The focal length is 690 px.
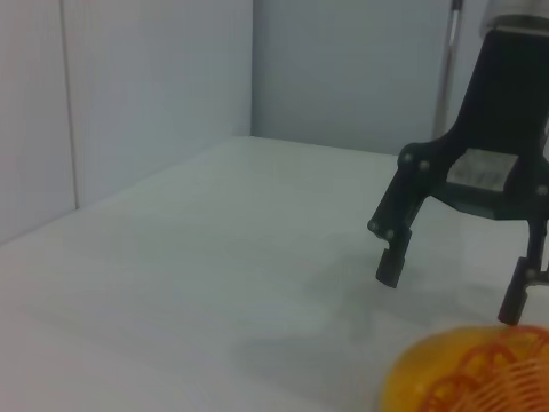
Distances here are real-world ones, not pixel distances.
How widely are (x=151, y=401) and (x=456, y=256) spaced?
295 mm

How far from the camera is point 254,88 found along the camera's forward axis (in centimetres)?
93.6

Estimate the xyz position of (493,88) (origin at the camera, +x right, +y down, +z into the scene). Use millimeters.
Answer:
(115, -62, 378)

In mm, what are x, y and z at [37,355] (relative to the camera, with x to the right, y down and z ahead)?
(-138, 87, 400)

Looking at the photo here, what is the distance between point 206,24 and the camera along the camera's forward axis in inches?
31.20

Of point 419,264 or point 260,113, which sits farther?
point 260,113

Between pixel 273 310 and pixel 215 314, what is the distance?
1.54 inches

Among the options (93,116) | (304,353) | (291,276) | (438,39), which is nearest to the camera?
(304,353)

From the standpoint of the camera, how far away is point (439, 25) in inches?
32.05

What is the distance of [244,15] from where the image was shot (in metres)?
0.88

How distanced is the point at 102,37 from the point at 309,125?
35.8 cm

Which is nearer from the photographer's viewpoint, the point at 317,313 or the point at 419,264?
the point at 317,313

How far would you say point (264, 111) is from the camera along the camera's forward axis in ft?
3.08

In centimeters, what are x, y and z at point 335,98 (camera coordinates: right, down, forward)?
(7.7, -13.6, 89.1)

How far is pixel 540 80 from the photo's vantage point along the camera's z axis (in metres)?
0.37

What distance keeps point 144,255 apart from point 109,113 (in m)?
0.17

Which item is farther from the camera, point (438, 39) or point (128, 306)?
point (438, 39)

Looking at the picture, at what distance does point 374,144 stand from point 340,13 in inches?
6.54

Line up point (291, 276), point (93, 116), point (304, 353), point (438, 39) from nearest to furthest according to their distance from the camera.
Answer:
point (304, 353) < point (291, 276) < point (93, 116) < point (438, 39)

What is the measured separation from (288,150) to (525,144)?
50.8 cm

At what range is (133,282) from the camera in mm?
496

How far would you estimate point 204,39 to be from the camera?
0.79 m

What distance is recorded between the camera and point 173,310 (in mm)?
457
